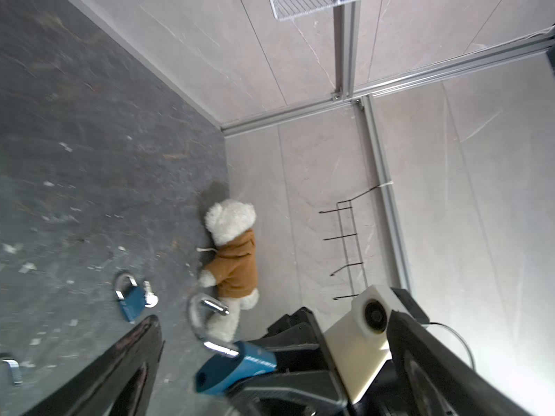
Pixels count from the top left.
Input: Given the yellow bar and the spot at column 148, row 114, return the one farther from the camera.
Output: Not in view
